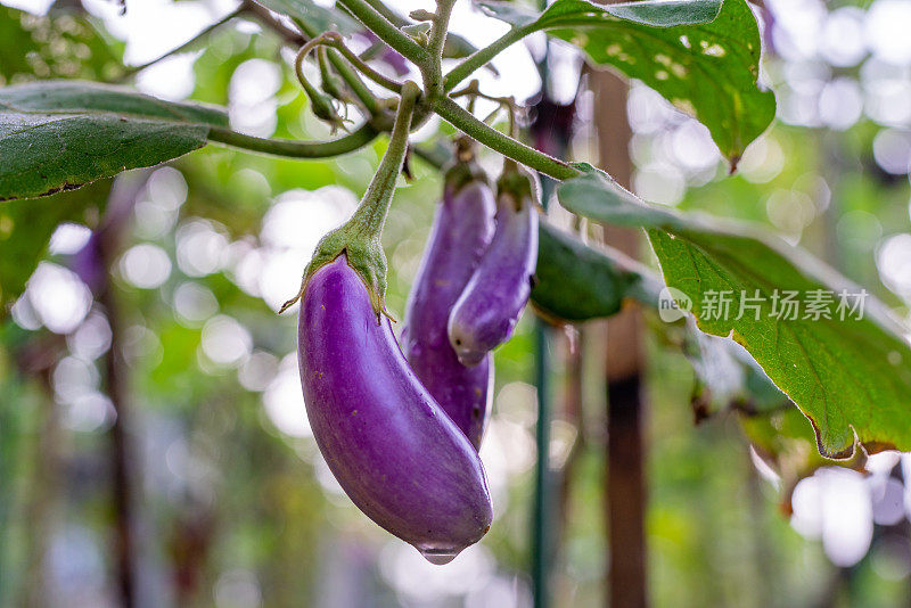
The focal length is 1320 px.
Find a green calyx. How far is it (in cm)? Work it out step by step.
Position in the image: (371, 213)
Edge pixels: (282, 309), (415, 85)
Size in the image = √((415 − 282)² + (309 − 85)²) = 261 px
True size ≈ 10.6 cm
Distance from the camera = focal length × true size ÷ size in the image = 1320 × 10.6 ÷ 261 = 53.6 cm
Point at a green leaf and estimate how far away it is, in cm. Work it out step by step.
Position in the image: (581, 279)
Edge pixels: (538, 263), (653, 301)
Size in the image = √((653 − 538)² + (301 − 263)²) = 121 px
True size ≈ 6.9 cm
Distance from the camera = focal length × true size ÷ size in the image = 1320 × 6.9 ÷ 121 = 75.3 cm
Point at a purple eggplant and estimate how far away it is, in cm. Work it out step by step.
Position in the image: (384, 422)
Edge pixels: (309, 277), (457, 552)
Size in the image = √((457 − 309)² + (552 − 277)²) = 312 px
True size ≈ 11.8 cm
Distance from the camera = focal length × true size ÷ size in the image = 1320 × 11.8 ÷ 312 = 49.9 cm
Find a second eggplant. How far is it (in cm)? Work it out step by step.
Position in the image: (443, 294)
Edge pixels: (461, 150), (473, 444)
Size in the image = √((473 − 461)² + (444 − 150)²) = 294 px
True size ≈ 13.4 cm
Distance from the camera = focal length × true size ÷ size in the image = 1320 × 13.4 ÷ 294 = 60.2 cm
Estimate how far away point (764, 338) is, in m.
0.554
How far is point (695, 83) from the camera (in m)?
0.664
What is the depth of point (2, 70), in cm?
82.7
